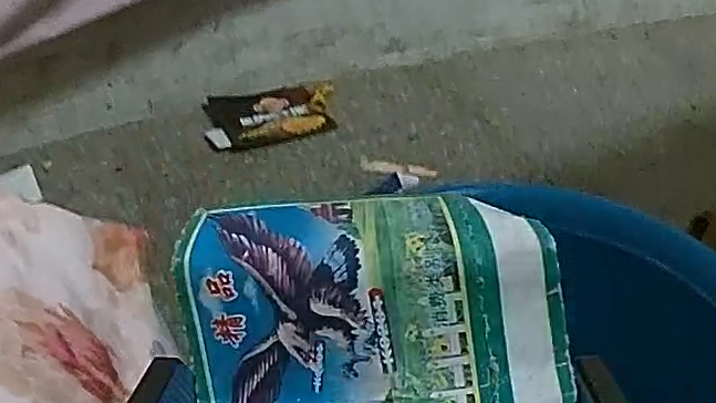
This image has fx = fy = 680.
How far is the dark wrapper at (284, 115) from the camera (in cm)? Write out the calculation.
Real span ≈ 21.4 cm
Opposite edges: (207, 126), (328, 110)
Span in pixels = √((328 − 207)² + (126 − 110)²) = 122 px
Depth = focal length × real span ÷ span in pixels = 680 × 21.4 ÷ 122 = 119.3 cm
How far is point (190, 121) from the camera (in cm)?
114.2
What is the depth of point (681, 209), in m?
1.076
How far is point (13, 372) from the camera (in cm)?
20.2
